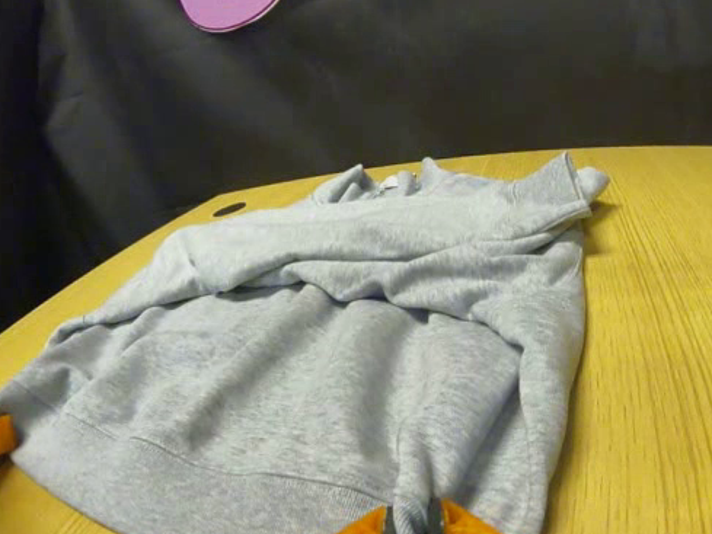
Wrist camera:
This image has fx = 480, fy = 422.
> What's the camera depth reading for pixel (255, 201) in mm? Roughly is fine. Answer in a sentence.
Pixel (255, 201) has a depth from the camera of 768 millimetres.
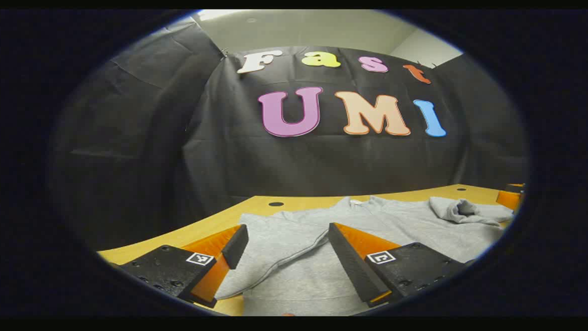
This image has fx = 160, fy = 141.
> What's the camera depth reading for the wooden table at (204, 230) in mm? Roughly is fine. Answer in a sentence.
The wooden table at (204, 230) has a depth from the camera of 267 millimetres.
